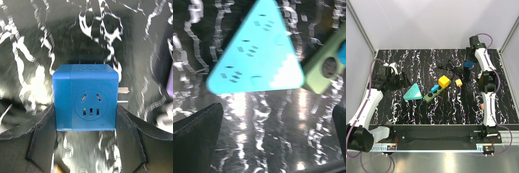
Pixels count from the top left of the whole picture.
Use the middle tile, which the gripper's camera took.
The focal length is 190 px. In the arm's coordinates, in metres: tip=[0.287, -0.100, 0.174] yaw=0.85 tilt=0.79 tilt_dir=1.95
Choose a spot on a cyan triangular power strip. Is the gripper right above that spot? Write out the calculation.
Cyan triangular power strip: at (257, 54)
Going straight down, the gripper lands at: (240, 82)
Offset right in the picture ≈ 0.024 m
Offset up in the picture ≈ 0.037 m
Picture right, in the arm's axes = (cos(yaw), sin(yaw)) = (cos(0.85), sin(0.85)) = (0.660, 0.751)
Picture up, in the arm's axes = (-sin(yaw), cos(yaw)) = (-0.751, 0.660)
Move = offset right × picture right + offset up × picture up = 0.024 × (0.660, 0.751) + 0.037 × (-0.751, 0.660) = (-0.012, 0.042) m
Goal = tip + move = (0.287, -0.100) + (-0.012, 0.042) = (0.275, -0.058) m
Distance to move = √((-0.012)² + 0.042²) = 0.044 m
Lined up (within 0.02 m)? 0.044 ≥ 0.02, so no
